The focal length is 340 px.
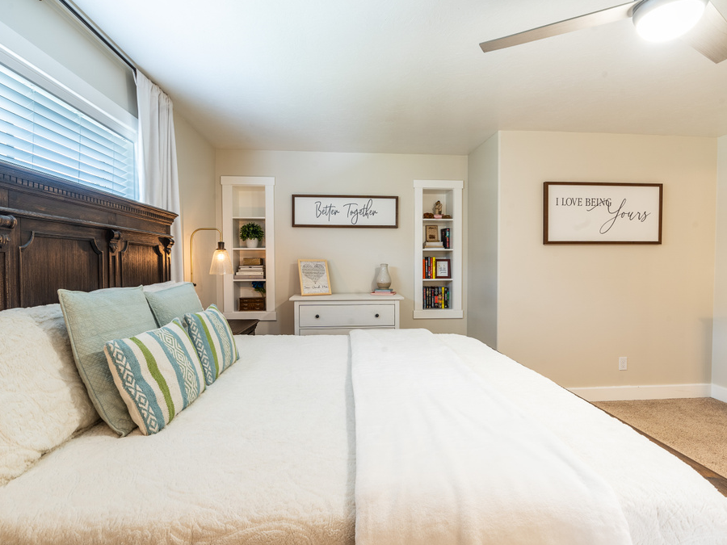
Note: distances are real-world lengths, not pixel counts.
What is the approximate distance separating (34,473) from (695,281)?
4.49 metres

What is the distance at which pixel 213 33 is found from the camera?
1.72 meters

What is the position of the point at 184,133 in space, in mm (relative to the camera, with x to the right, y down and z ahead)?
(-1434, -1113, 2799)

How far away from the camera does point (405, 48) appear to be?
1.81 metres

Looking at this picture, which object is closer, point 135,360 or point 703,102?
point 135,360

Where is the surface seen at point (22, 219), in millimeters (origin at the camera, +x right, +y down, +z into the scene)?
(-1225, -191, 1267)

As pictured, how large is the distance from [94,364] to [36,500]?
1.29 feet

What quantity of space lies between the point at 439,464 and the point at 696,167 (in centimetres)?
394

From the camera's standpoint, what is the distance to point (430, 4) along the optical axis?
1.49 m

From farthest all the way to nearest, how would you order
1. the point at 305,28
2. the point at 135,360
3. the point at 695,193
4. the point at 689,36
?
1. the point at 695,193
2. the point at 305,28
3. the point at 689,36
4. the point at 135,360

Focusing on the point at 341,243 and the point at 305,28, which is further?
the point at 341,243

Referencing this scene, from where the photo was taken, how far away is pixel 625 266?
3105mm

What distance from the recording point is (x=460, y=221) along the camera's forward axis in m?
3.69

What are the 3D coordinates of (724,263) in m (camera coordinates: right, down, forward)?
(3.24, -0.08, 3.02)

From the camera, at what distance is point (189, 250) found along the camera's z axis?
283 cm

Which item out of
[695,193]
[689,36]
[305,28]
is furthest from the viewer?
[695,193]

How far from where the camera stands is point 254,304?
364 centimetres

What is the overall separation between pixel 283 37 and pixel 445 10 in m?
0.80

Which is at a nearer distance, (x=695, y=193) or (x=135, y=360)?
(x=135, y=360)

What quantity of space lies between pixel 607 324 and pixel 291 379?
3.04 metres

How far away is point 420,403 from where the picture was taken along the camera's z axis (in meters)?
1.11

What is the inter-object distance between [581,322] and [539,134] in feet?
5.72

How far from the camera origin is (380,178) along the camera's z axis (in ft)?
11.9
